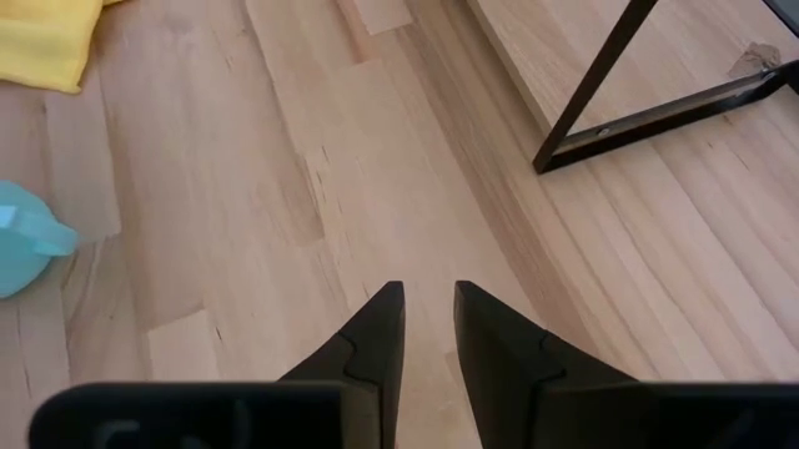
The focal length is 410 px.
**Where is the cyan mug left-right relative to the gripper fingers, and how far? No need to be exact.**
23 cm to the left

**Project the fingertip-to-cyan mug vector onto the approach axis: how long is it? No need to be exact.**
13 cm

